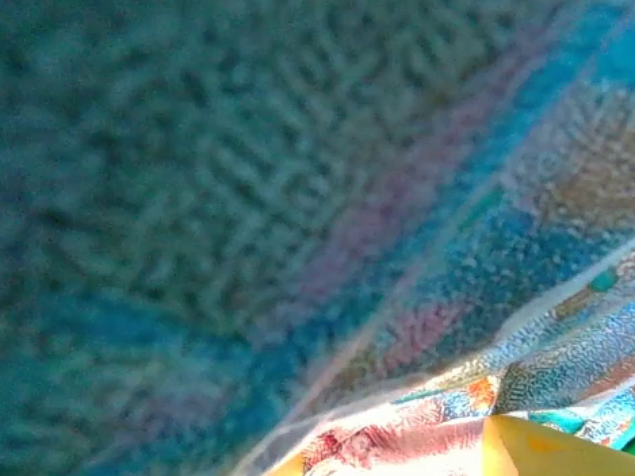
Prompt: Give the vertical distance between the gripper's pointing direction and the cloth located at (321,188) in the hand-mounted camera view. (Unit: centimetres)
Response: Up: 5.4 cm

Prompt: How big is the sideways gap from the hand to the cloth located at (321,188), and which way? (Unit: centimetres)
Response: Left: 0.7 cm

Prompt: Along the viewing direction, how far away is the cloth located at (321,188)? (Unit: centimetres)
Response: Roughly 5.4 cm

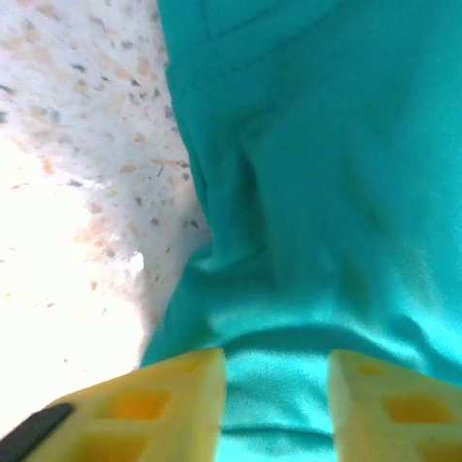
Prompt: Give the vertical distance between the gripper's pointing direction and the teal cloth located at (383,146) in the hand-mounted camera view. (Unit: centimetres)
Response: Up: 5.2 cm

Prompt: How big is the sideways gap from the hand to the teal cloth, and which way? (Unit: centimetres)
Response: Right: 2.3 cm

Prompt: Along the viewing direction, how far away is the teal cloth? (Unit: centimetres)
Response: Roughly 8.3 cm

